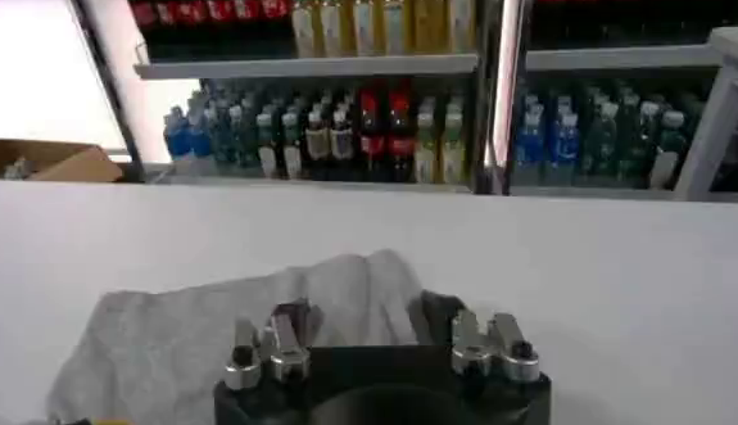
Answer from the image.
Of the two, point (419,163) and point (650,52), the farther is point (419,163).
Looking at point (594,347) and point (103,111), what sits nearer the lens is point (594,347).
The distance separating point (621,384) and point (594,347) is roughly 20 millimetres.
The z-distance from the camera to point (557,35) is 923 millimetres.
The distance of point (557,35) from point (478,40) is about 166 millimetres.
Of the pair point (621,384) and point (478,40), the one farther out is point (478,40).
In the real scene, point (650,52) and point (103,111) are separated by 2142 millimetres, point to point.
